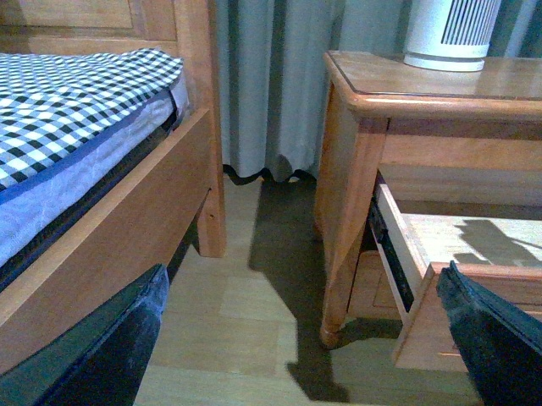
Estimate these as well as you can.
What distance separates the checked cover at pixel [69, 101] from the camera?
=> about 328 mm
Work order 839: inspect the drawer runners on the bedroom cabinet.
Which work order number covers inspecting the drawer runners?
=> The drawer runner inspection is work order 839.
Am I right that the wooden floor at pixel [255, 296] is closer to the camera than the surface at [388, 390], or not?
=> no
Need to know how much deeper the surface at [354, 139] is than the surface at [33, 220].
=> about 166 mm
Which is at less depth: the surface at [261, 57] or the surface at [17, 114]?
=> the surface at [17, 114]
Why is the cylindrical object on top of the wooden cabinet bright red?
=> It isn't red; it's white.
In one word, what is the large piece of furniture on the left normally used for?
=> Sleeping
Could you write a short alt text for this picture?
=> A robot gripper's view of a bedroom with a wooden bed on the left and a wooden cabinet with an open drawer on the right.
